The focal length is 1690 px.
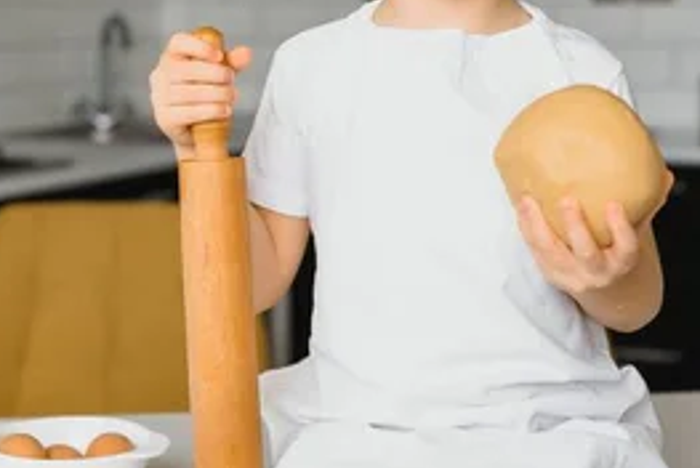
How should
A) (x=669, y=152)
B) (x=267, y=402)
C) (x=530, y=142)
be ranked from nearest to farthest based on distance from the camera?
(x=530, y=142) → (x=267, y=402) → (x=669, y=152)

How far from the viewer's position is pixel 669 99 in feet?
14.5

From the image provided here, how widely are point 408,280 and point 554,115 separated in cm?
19

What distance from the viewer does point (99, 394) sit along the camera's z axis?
209cm

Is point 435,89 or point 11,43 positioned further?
point 11,43

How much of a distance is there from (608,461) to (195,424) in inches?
11.0

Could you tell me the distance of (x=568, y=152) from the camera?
41.2 inches

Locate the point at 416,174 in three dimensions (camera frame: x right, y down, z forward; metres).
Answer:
(0.05, -0.04, 1.21)

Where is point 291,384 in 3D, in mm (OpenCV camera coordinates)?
(-44, 113, 1282)

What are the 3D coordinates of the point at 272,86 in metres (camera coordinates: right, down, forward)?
(-0.06, -0.12, 1.31)

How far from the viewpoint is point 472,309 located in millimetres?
1181

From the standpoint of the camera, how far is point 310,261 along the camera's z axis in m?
4.09

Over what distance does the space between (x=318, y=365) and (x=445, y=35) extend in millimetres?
262

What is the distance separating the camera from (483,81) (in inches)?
49.0

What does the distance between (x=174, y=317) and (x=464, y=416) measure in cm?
99

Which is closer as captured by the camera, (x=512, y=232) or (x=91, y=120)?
(x=512, y=232)

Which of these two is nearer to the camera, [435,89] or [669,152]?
[435,89]

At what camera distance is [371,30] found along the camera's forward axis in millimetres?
1273

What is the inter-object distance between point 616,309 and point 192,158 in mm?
315

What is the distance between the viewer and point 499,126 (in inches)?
47.5

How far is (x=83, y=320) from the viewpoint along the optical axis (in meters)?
2.10

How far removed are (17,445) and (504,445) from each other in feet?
1.41

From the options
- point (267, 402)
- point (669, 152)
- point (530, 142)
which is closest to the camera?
point (530, 142)
